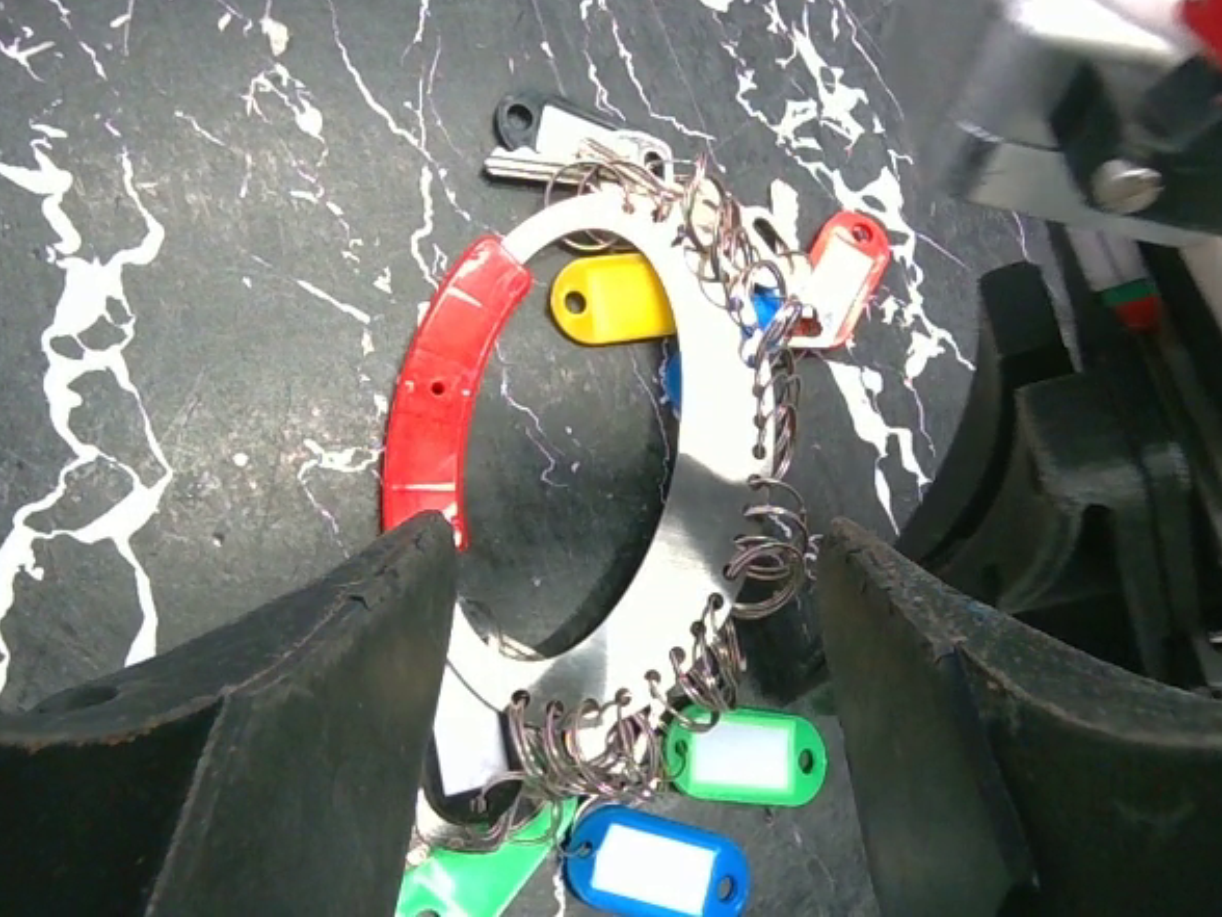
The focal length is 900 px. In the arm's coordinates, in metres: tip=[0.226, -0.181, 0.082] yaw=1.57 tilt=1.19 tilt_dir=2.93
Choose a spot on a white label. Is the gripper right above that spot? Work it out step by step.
White label: at (738, 749)
Going straight down, the gripper lands at: (502, 571)
Offset right in the image ~ 0.060 m
Offset up in the image ~ -0.041 m
Image right, in the arm's axes = (cos(yaw), sin(yaw)) = (cos(1.57), sin(1.57)) = (0.001, 1.000)
Image up, in the arm's axes = (-sin(yaw), cos(yaw)) = (-1.000, 0.001)
Move = offset right * image right + offset up * image up = 0.060 * (0.001, 1.000) + (-0.041) * (-1.000, 0.001) = (0.041, 0.060) m
Goal = tip + move = (0.226, -0.181) + (0.041, 0.060) = (0.267, -0.121) m
Length of the move = sqrt(0.041**2 + 0.060**2) = 0.073 m
Lined up (within 0.02 m)? 0.073 >= 0.02, so no
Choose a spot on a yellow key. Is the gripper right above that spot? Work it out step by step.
Yellow key: at (609, 302)
Going straight down, the gripper lands at: (502, 571)
Offset right in the image ~ 0.023 m
Offset up in the image ~ 0.068 m
Image right, in the arm's axes = (cos(yaw), sin(yaw)) = (cos(1.57), sin(1.57)) = (0.001, 1.000)
Image up, in the arm's axes = (-sin(yaw), cos(yaw)) = (-1.000, 0.001)
Move = offset right * image right + offset up * image up = 0.023 * (0.001, 1.000) + 0.068 * (-1.000, 0.001) = (-0.068, 0.023) m
Goal = tip + move = (0.226, -0.181) + (-0.068, 0.023) = (0.158, -0.158) m
Length of the move = sqrt((-0.068)**2 + 0.023**2) = 0.072 m
Lined up (within 0.02 m)? 0.072 >= 0.02, so no
